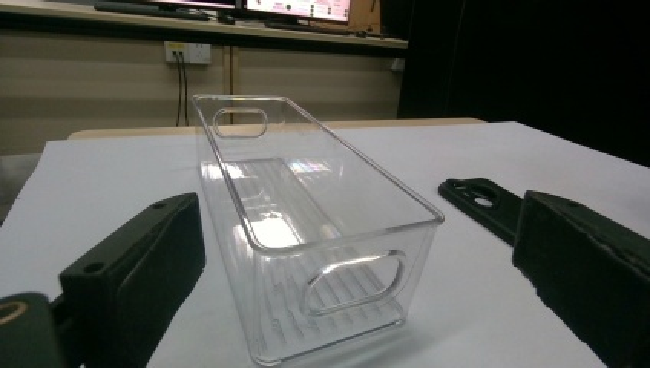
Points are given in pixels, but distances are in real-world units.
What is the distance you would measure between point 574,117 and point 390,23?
4.425ft

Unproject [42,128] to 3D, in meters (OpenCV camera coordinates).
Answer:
(-1.054, -0.207, 1.224)

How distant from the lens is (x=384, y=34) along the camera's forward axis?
6.923ft

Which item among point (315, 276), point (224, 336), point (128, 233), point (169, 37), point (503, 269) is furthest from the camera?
point (169, 37)

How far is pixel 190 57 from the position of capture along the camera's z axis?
134.0 centimetres

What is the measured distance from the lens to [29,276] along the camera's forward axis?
0.203 meters

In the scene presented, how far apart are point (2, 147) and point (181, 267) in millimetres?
1606

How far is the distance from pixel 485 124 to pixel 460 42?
98.3cm

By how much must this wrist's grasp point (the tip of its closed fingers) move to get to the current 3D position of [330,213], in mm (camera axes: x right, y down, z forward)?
(-6, 18, 173)

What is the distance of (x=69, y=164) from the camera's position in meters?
0.331

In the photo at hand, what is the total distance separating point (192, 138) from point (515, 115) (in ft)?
4.373

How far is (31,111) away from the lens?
46.77 inches

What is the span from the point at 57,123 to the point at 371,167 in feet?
4.832

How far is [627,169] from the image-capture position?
0.501 m

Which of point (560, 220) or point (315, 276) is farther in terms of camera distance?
point (315, 276)

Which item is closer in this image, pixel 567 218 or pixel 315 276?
pixel 567 218

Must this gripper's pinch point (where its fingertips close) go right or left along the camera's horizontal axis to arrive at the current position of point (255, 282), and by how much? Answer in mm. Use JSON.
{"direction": "left", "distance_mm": 39}

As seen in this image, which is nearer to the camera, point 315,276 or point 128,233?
point 128,233

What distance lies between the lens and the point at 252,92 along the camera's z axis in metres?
1.563

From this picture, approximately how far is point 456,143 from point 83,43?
1321 mm

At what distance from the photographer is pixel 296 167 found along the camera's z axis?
0.348 m

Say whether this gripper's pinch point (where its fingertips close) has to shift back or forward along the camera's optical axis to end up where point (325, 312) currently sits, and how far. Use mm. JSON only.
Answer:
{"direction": "forward", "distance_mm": 45}

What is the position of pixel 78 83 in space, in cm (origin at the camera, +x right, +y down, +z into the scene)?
(-91.1, -37.0, 121.6)

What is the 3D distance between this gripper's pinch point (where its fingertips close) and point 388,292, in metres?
0.083

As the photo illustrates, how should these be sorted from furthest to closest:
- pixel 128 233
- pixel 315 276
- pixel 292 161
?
pixel 292 161 → pixel 315 276 → pixel 128 233

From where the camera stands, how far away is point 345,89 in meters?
1.801

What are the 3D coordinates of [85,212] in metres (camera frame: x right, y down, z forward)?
(-0.194, 0.023, 0.266)
